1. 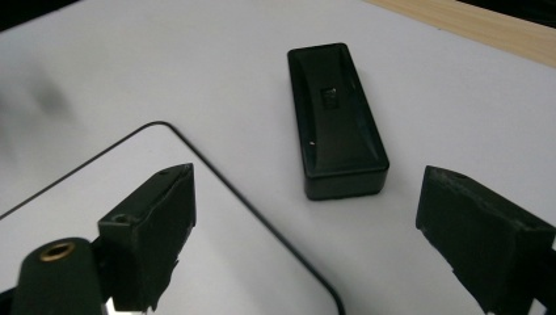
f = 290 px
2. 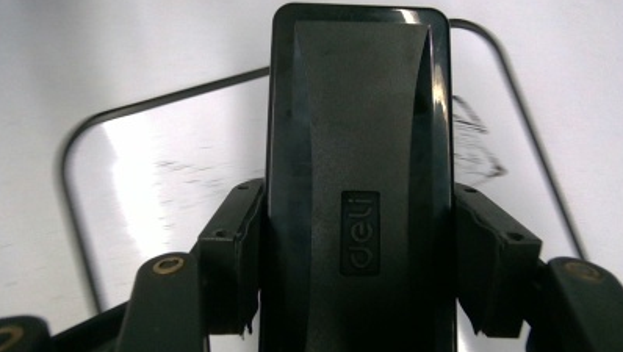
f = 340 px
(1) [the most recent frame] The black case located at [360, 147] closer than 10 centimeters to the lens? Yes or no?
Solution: yes
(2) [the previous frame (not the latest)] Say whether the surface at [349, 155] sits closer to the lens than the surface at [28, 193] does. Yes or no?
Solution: yes
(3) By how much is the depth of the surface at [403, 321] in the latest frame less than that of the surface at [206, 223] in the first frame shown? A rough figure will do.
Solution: 10 centimeters
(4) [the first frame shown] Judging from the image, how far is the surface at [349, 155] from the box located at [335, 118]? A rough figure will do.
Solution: approximately 3 centimeters
